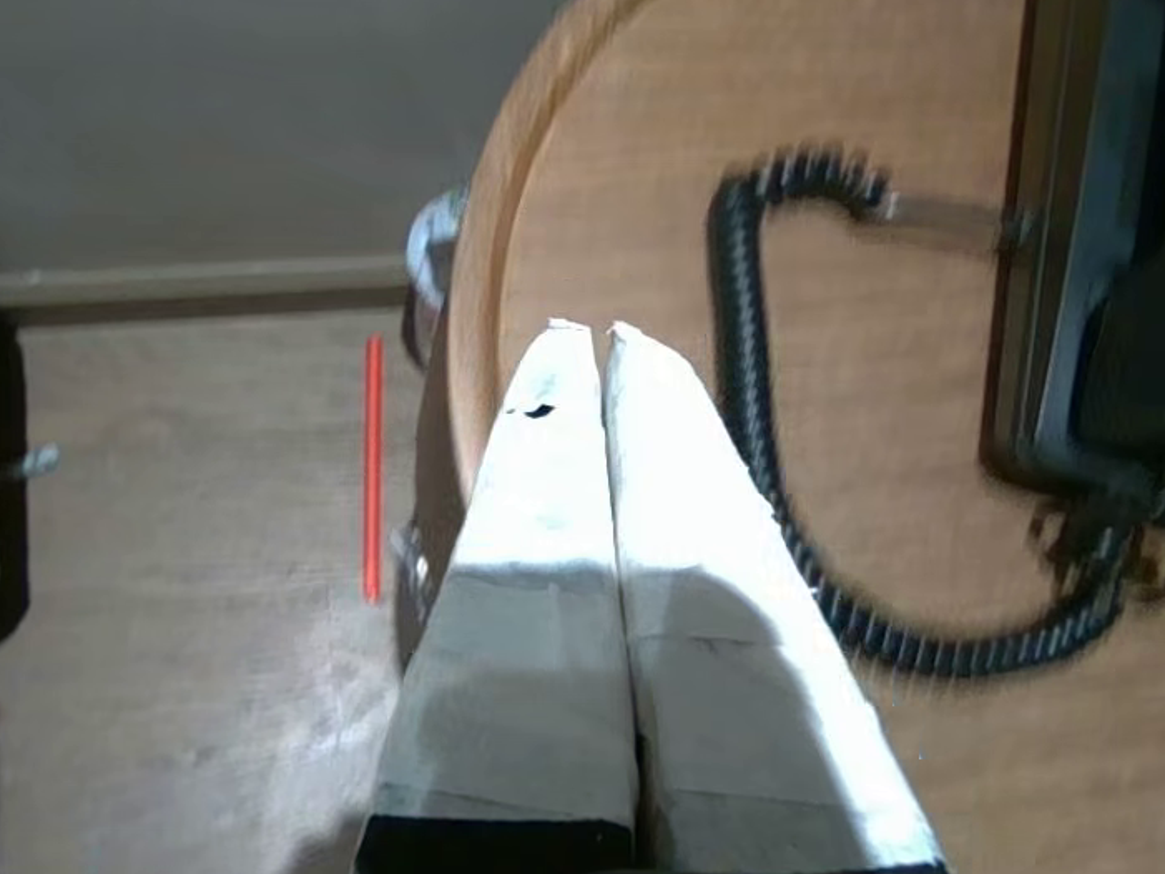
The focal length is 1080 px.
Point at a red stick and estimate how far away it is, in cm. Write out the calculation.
Position in the image: (371, 386)
Endpoints: (372, 336), (372, 602)
Size in the image = 602 − 336 = 266 px
True size ≈ 23.8 cm
Distance from the camera = focal length × true size / size in the image = 1080 × 23.8 / 266 = 96.6 cm
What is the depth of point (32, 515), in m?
0.855
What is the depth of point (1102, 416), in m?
0.294
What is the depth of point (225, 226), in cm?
80.7
